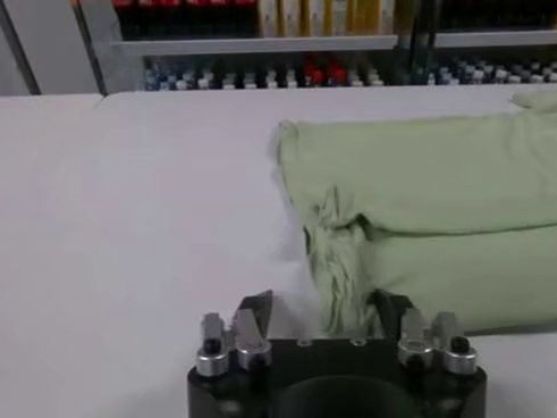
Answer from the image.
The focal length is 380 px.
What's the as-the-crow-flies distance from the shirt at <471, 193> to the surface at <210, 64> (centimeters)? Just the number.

128.9

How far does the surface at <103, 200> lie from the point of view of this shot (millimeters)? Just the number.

341

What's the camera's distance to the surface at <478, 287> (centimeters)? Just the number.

24.3

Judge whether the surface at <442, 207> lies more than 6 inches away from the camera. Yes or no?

Yes

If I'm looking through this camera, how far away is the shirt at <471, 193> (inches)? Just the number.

13.0

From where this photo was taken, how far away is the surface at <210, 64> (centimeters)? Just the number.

142.6

